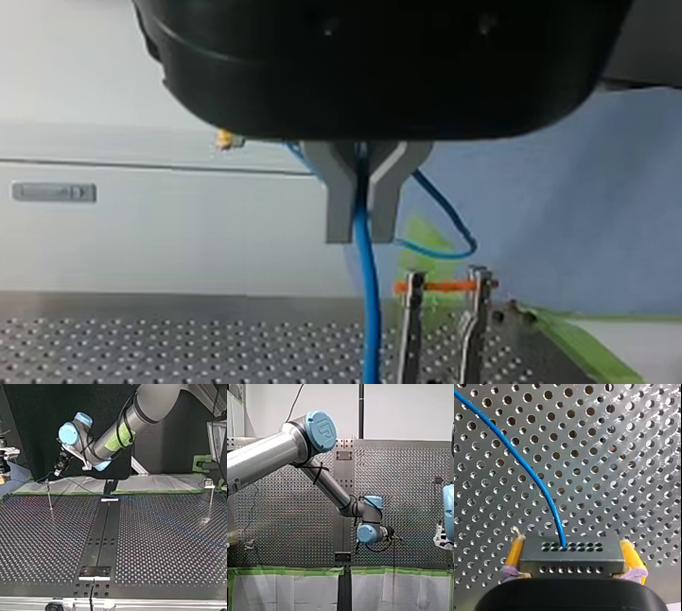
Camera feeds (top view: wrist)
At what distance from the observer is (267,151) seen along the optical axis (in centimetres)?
118.1

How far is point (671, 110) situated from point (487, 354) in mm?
723

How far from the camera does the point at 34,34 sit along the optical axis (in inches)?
48.30

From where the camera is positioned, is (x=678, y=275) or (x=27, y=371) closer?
(x=27, y=371)

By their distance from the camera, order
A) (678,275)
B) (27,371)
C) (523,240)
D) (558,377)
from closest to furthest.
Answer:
(27,371) < (558,377) < (678,275) < (523,240)

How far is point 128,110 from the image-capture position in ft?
4.209

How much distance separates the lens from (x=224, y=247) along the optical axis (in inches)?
43.33

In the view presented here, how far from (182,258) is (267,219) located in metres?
0.145

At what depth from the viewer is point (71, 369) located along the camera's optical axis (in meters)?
0.494

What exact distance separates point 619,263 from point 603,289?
5.2cm

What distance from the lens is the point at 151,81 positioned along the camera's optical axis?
4.206 feet

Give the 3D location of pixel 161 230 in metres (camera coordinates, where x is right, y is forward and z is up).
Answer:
(-0.275, 1.080, -0.059)

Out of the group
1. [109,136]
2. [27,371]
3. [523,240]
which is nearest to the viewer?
[27,371]

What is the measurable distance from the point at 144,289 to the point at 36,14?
528mm

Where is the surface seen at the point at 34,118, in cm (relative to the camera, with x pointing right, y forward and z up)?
(-54.7, 125.2, 13.2)

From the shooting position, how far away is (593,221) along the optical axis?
3.166ft

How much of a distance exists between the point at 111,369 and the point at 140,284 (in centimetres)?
61.4

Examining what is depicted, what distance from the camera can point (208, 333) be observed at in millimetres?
568

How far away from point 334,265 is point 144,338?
60.3cm

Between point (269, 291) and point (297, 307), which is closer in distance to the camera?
point (297, 307)

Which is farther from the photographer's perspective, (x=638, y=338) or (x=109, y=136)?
(x=109, y=136)

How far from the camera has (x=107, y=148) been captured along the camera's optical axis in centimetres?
108.2

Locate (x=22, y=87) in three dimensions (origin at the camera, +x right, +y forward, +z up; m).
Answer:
(-0.562, 1.238, 0.185)
